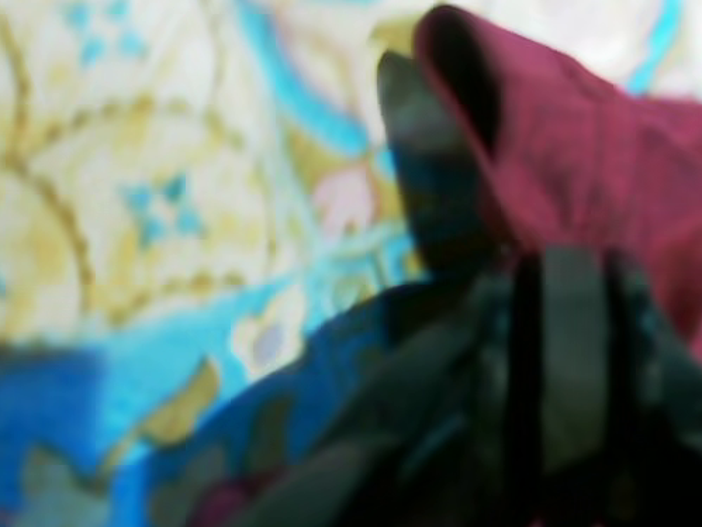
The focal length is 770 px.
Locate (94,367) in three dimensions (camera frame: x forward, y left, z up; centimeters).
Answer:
(12.7, 3.6, -1.6)

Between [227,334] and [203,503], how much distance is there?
0.03 metres

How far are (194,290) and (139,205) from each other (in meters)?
0.01

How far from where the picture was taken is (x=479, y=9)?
0.472 feet

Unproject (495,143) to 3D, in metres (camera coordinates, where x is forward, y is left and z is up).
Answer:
(0.133, -0.025, 0.021)

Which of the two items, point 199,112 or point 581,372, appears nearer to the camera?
point 581,372

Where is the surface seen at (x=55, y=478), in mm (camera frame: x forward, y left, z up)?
(123, 41, -32)

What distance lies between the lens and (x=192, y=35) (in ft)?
0.45

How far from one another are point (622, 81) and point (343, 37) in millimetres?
53

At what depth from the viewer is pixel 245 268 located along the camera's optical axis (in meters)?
0.13

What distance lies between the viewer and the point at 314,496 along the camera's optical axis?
0.248ft

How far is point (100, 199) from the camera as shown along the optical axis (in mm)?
131

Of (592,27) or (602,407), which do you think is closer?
(602,407)

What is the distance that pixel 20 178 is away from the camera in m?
0.13

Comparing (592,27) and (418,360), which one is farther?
(592,27)

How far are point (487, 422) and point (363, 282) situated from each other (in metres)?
0.05

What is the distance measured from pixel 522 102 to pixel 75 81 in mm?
69

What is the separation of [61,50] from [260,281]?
44mm

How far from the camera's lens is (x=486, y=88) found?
0.445 ft

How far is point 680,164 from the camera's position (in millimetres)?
135

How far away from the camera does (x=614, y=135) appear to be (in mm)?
133
